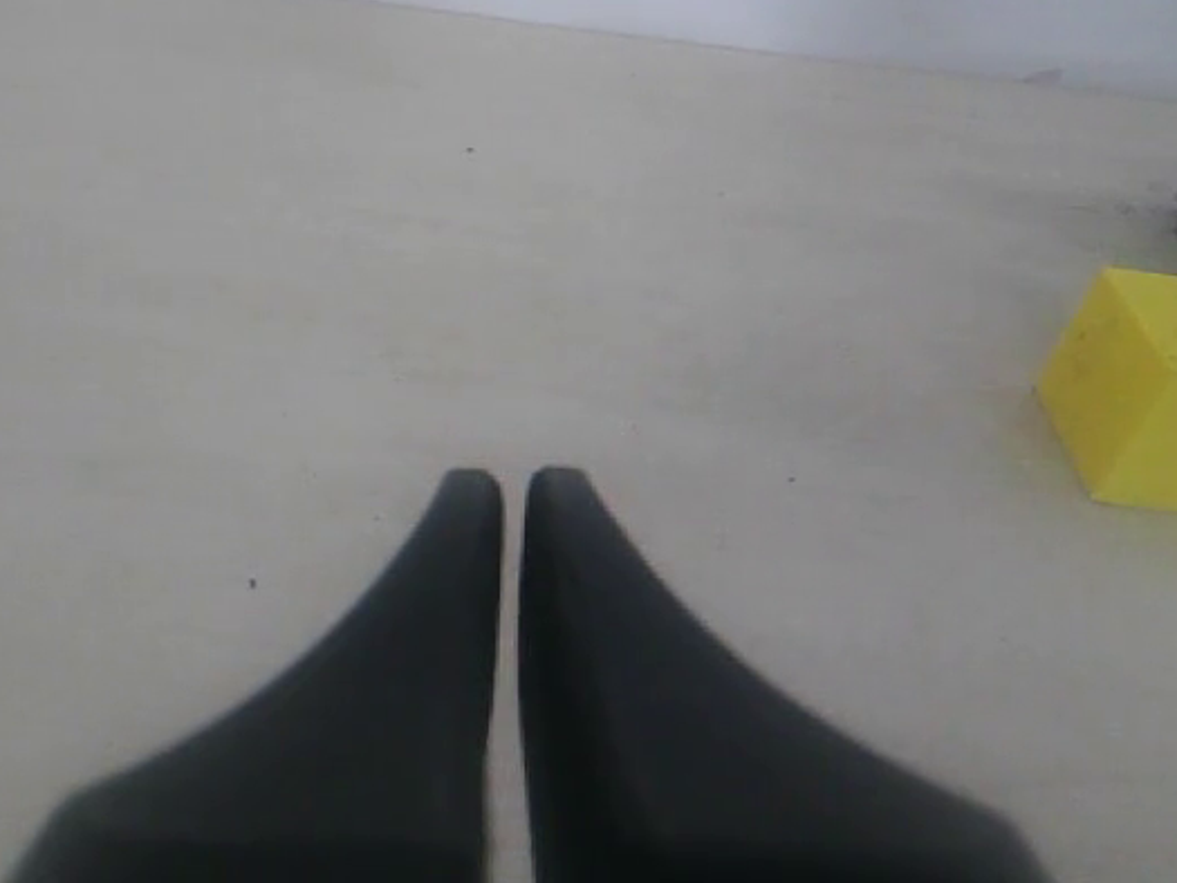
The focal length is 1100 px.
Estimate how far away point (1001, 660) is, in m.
0.33
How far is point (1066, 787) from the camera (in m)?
0.29
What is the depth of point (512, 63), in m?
0.63
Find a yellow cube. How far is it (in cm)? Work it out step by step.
Pixel: (1146, 377)
Opposite edges: (1143, 274), (1143, 505)
Span in the image = 505 - 274 = 231 px
True span ≈ 8.2 cm
Distance = focal length × true span / span in the image = 1100 × 8.2 / 231 = 39.0 cm
